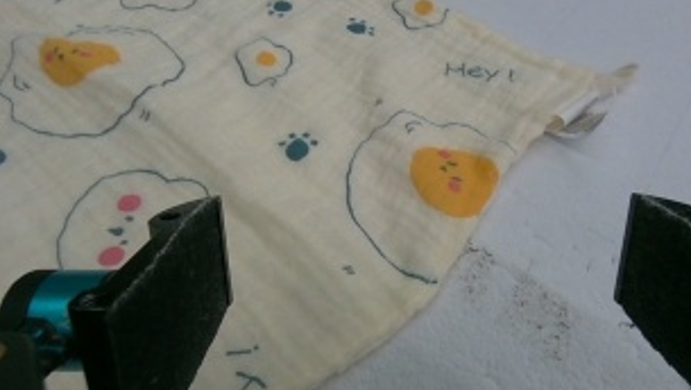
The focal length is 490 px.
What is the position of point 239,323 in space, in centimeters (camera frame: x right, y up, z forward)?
(-3.3, -4.0, 15.4)

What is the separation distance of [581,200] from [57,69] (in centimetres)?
23.5

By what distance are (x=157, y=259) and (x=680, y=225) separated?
84mm

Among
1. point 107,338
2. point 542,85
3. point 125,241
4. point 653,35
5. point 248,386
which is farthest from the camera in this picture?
point 653,35

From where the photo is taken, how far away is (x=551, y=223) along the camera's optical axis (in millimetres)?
177

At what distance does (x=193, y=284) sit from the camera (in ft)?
0.292

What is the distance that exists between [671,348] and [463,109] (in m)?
0.149

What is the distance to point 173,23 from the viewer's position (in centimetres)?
25.6

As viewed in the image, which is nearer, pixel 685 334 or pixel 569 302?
pixel 685 334

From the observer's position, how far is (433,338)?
150mm

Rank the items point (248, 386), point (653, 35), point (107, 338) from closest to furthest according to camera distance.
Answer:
point (107, 338) < point (248, 386) < point (653, 35)

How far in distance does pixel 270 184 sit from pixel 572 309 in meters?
0.115

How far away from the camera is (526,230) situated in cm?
17.5

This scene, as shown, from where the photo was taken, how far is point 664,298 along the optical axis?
8.2cm

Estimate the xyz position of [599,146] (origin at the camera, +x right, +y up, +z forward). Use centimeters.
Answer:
(10.6, 2.0, 20.1)

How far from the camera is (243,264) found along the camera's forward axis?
167 mm

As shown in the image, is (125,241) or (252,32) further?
(252,32)

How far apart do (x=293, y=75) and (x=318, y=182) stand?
0.213 feet

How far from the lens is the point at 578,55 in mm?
240

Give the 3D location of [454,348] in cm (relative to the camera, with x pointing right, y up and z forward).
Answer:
(3.3, -4.7, 14.8)

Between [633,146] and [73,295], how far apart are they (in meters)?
0.208

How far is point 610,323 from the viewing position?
0.500ft
